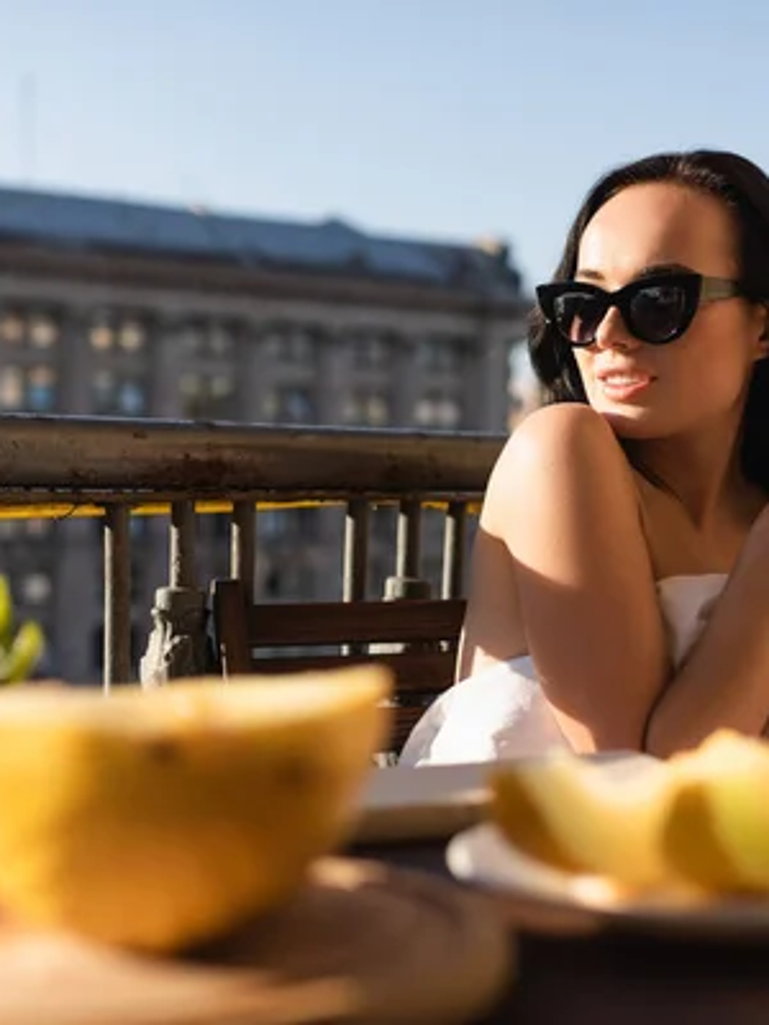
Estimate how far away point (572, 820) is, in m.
0.675
